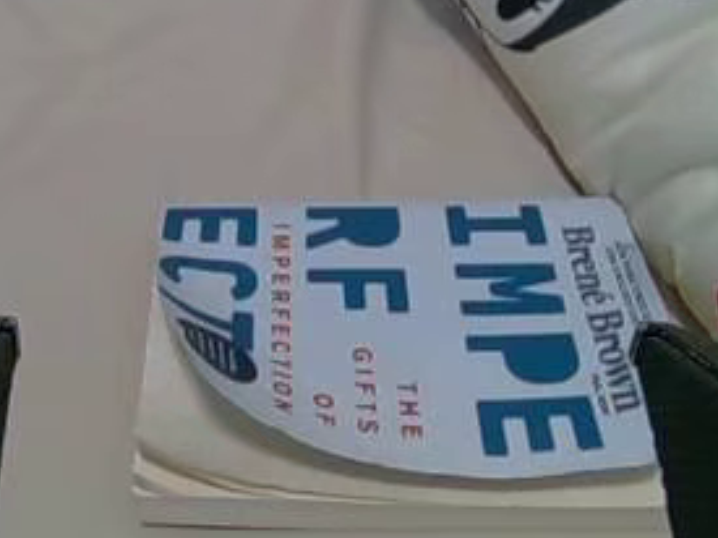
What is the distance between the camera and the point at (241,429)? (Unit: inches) about 15.4 inches
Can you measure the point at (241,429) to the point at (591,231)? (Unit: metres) about 0.165 metres
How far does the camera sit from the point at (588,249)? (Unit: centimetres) about 44.1 centimetres
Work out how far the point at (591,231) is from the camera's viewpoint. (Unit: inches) about 17.6 inches
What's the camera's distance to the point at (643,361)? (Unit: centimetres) about 11.7 centimetres
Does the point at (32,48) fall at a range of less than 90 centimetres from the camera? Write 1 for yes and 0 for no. 1
